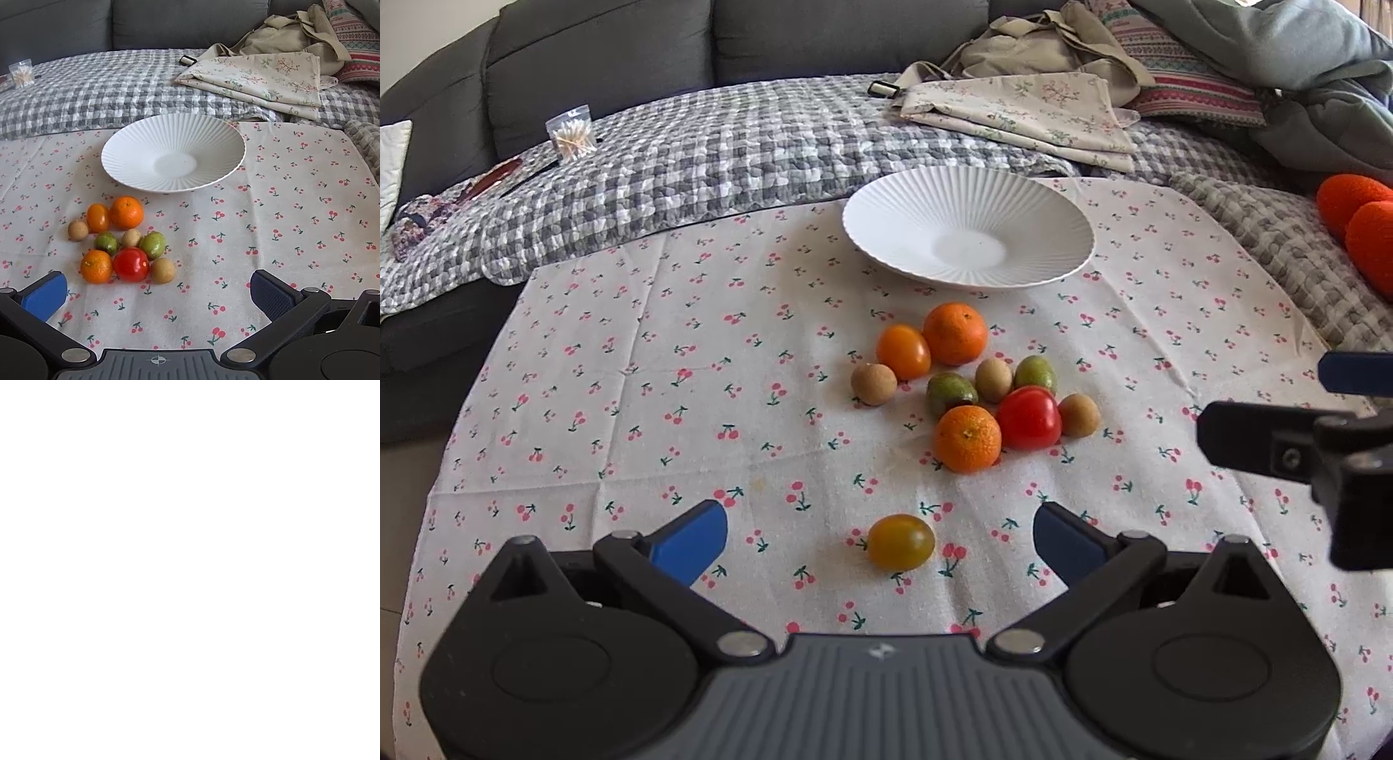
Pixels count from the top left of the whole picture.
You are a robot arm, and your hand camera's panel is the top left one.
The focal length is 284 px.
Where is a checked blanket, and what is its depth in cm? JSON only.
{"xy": [91, 95], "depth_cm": 57.2}
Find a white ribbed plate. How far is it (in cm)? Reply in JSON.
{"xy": [219, 137], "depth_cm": 44.0}
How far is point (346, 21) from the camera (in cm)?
48.9
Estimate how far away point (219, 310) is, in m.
0.259
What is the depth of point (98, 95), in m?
0.567
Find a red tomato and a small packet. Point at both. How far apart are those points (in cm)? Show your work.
Red tomato: pixel (131, 264), depth ≈ 28.5 cm
Small packet: pixel (21, 73), depth ≈ 69.4 cm
Gap in the image plane ≈ 58.7 cm
Depth gap = 69.4 - 28.5 = 40.9 cm
Total distance = sqrt(gap in the image plane^2 + depth gap^2) = sqrt(58.7^2 + 40.9^2) = 71.5 cm
